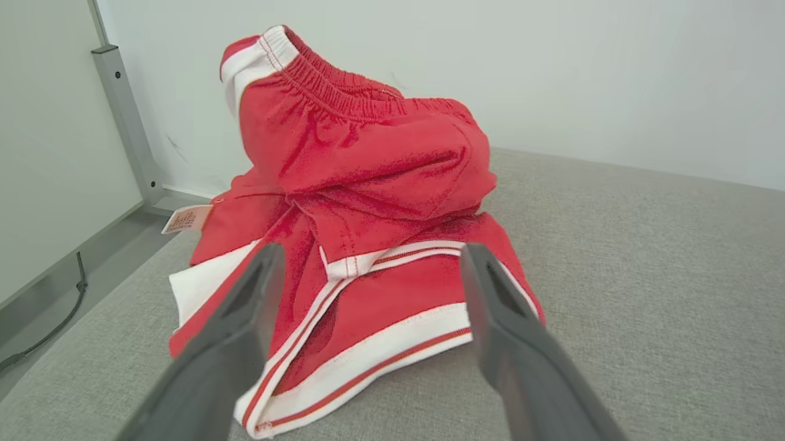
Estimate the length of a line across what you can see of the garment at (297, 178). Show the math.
Real span: about 20.3 cm
Endpoints: (233, 45), (389, 371)
Span in pixels = sqrt((389 - 233)^2 + (371 - 45)^2) = 361 px
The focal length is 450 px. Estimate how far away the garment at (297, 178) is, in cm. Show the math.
Depth = focal length * real span / span in pixels = 450 * 20.3 / 361 = 25.3 cm
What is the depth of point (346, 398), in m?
0.216
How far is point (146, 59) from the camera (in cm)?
75.4
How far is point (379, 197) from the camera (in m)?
0.251
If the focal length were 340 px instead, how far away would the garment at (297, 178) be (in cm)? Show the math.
Depth = focal length * real span / span in pixels = 340 * 20.3 / 361 = 19.1 cm
